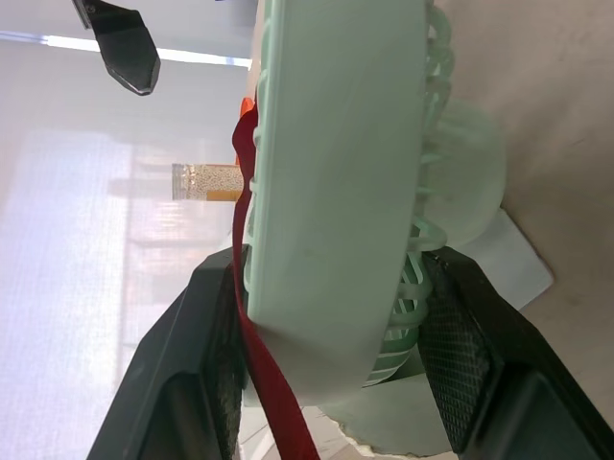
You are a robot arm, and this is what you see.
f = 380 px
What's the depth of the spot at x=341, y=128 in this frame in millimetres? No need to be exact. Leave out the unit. 60
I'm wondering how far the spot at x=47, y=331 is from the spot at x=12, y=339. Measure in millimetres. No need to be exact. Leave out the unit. 53
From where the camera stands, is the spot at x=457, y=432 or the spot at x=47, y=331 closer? spot at x=457, y=432
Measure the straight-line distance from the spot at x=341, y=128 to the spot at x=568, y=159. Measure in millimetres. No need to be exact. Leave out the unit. 117
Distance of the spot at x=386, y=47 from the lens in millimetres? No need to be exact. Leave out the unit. 60
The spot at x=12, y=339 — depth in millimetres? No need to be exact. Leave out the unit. 664
